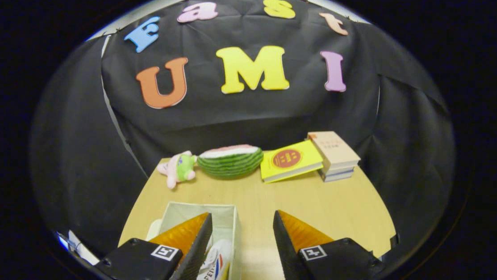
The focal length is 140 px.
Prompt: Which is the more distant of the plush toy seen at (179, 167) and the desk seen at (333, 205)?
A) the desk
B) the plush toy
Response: B) the plush toy

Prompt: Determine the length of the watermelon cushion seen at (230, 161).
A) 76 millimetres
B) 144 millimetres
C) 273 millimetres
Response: C) 273 millimetres

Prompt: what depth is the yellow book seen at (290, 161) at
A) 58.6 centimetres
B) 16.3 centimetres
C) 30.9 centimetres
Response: A) 58.6 centimetres

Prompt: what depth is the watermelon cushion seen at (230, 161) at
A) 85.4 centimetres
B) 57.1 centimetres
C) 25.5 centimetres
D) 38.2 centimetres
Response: B) 57.1 centimetres

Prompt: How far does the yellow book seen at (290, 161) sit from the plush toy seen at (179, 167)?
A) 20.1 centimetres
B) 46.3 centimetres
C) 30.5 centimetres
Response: B) 46.3 centimetres

